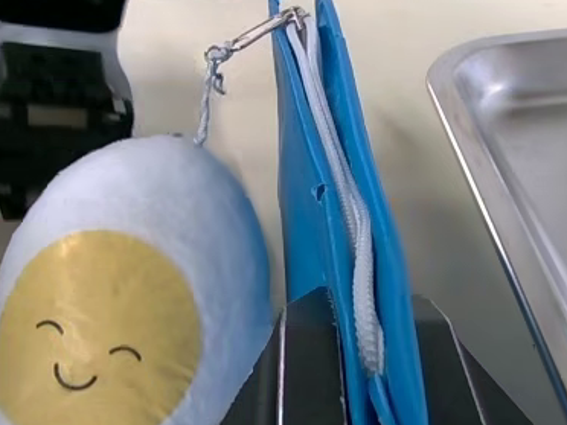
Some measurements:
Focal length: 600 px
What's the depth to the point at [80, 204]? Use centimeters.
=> That's 15.1cm.
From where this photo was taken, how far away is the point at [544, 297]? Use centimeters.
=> Close to 16.4cm.
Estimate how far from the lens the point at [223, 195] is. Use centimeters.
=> Depth: 16.4cm.
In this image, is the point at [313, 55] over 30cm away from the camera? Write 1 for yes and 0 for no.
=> 0
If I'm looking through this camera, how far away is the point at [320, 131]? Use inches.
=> 4.1in from the camera.
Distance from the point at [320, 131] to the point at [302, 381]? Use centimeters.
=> Approximately 5.0cm.
